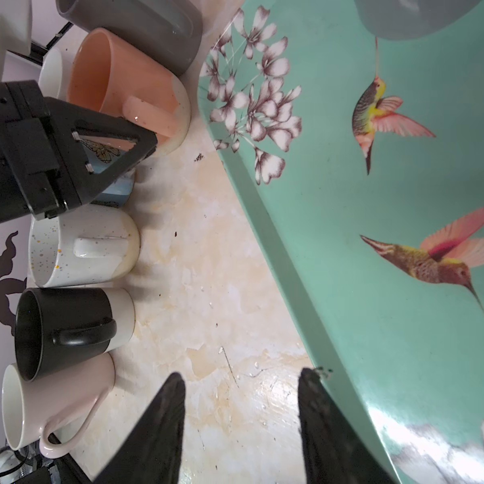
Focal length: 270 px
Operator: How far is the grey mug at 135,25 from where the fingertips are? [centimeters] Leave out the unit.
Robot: 28.4
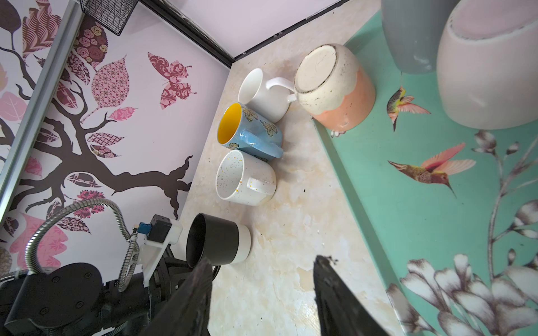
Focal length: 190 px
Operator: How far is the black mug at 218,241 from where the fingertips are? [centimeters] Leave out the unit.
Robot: 26.3
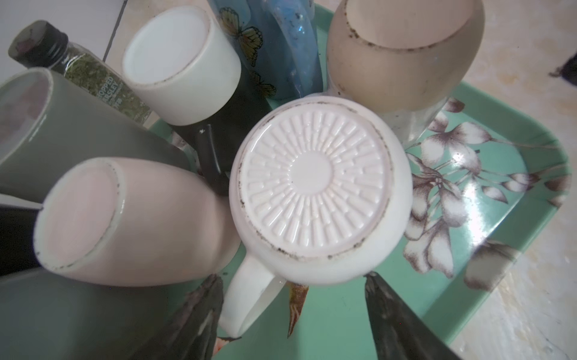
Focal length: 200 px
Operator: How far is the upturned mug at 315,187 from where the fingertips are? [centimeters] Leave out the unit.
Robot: 4.6
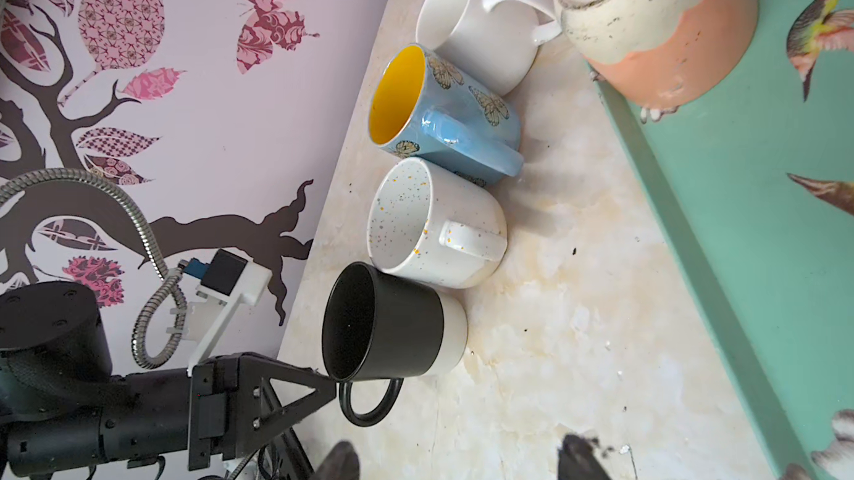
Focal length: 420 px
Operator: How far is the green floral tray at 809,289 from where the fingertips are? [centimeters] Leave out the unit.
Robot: 20.1
